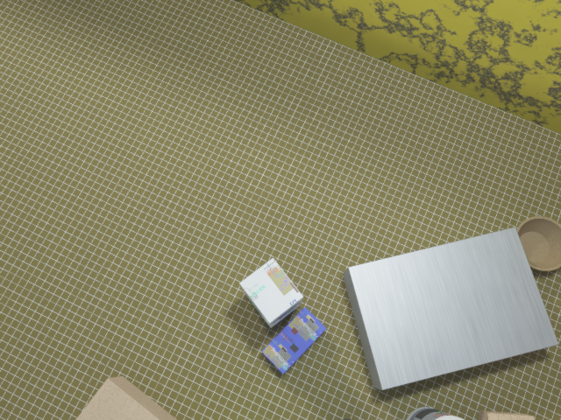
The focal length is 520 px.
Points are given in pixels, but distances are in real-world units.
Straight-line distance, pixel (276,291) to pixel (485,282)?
28.6 centimeters.

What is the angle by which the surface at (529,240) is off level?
0 degrees.

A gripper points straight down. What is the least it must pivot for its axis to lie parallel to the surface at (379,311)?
90 degrees.

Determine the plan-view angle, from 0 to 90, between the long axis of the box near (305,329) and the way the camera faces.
44 degrees.

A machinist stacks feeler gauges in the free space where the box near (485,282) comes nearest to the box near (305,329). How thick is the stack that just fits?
4.5 centimeters.

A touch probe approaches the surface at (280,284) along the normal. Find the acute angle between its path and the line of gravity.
0 degrees.

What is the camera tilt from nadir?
15 degrees.

